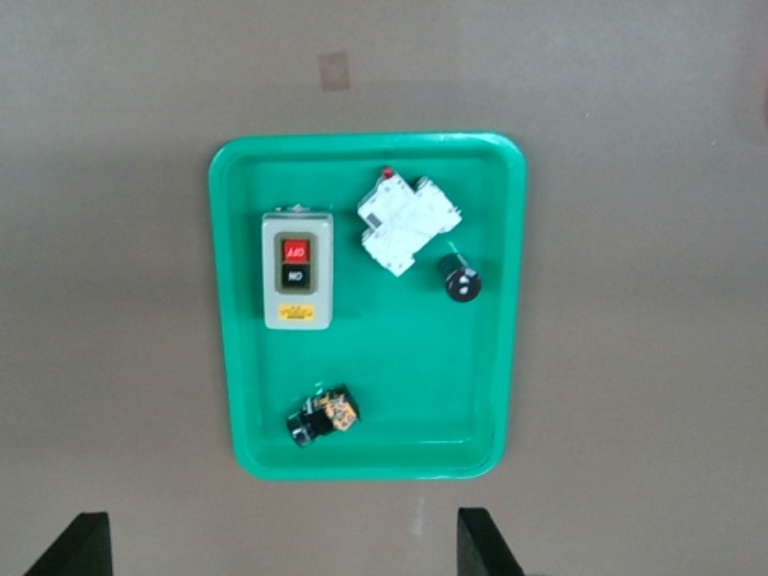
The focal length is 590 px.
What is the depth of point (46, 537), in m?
0.650
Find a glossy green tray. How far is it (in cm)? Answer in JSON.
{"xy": [246, 384], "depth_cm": 55.3}
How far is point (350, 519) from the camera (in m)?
0.630
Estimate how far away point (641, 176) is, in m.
0.502
